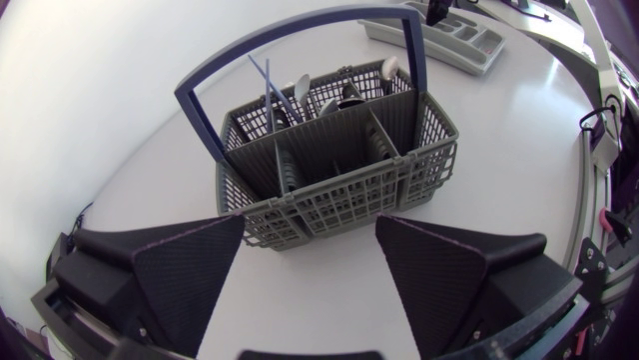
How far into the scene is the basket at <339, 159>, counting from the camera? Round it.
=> I'd estimate 26 centimeters.
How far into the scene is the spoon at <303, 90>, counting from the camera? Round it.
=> I'd estimate 25 centimeters.
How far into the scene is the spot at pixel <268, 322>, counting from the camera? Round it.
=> I'd estimate 21 centimeters.
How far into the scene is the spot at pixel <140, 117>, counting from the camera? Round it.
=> I'd estimate 52 centimeters.
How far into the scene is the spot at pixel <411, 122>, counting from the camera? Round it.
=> I'd estimate 24 centimeters.
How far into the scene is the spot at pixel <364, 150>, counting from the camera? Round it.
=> I'd estimate 26 centimeters.
